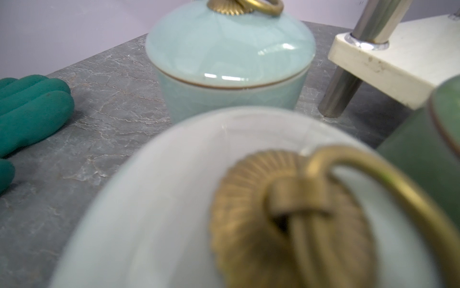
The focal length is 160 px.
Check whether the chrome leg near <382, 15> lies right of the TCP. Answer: yes
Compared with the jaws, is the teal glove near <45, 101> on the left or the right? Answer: I'm going with left.
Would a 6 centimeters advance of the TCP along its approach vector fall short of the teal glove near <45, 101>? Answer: yes
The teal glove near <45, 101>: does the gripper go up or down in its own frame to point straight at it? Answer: Go up.
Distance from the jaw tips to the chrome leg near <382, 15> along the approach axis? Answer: Around 7.1 centimeters forward.
